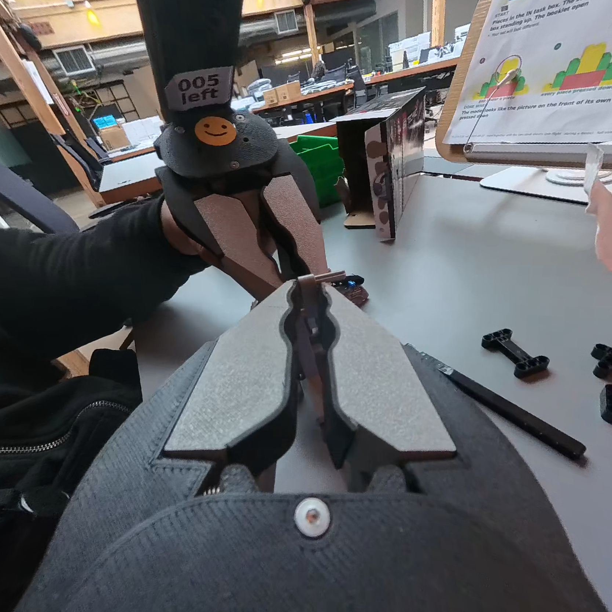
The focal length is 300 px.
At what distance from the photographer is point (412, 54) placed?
4.704 meters

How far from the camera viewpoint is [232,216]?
17.7 centimetres

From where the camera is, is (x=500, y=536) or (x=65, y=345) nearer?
(x=500, y=536)

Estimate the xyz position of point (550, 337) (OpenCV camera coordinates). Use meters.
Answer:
(0.187, 0.024, 0.222)

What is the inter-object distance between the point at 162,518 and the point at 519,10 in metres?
0.592

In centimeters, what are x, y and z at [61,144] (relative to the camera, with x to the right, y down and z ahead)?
(-252.3, -165.9, 316.0)

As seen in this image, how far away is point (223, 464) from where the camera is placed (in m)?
0.062

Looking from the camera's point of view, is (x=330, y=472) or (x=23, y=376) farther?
(x=23, y=376)

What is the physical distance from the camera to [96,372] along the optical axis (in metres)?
0.355

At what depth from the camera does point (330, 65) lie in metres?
4.610

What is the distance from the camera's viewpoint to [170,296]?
0.345 m

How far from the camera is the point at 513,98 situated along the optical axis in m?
0.377

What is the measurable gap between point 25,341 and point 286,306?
0.377m

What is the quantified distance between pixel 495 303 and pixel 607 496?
0.518ft

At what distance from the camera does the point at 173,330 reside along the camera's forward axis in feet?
1.115

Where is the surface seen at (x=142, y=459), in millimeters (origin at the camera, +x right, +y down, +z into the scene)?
(-34, 32, 62)

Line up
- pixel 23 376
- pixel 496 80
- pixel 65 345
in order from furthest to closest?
pixel 496 80 > pixel 65 345 > pixel 23 376

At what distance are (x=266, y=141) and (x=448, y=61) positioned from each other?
6.846 ft

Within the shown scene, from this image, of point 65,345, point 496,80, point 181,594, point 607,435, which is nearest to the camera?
point 181,594

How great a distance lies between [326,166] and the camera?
525 mm

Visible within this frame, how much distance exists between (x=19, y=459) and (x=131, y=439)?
0.842ft

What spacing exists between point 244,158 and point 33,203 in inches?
54.55
